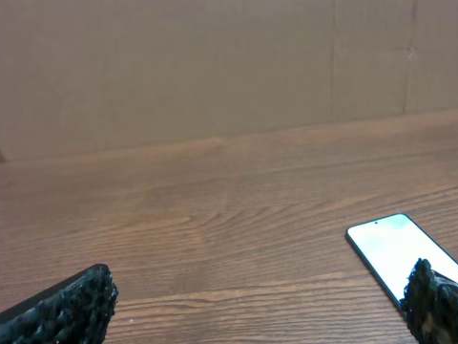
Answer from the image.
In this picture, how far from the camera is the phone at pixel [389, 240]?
Approx. 31.6 cm.
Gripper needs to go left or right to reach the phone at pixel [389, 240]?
Right.
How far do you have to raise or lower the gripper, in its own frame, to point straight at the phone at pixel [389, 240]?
Down 12.9 cm.
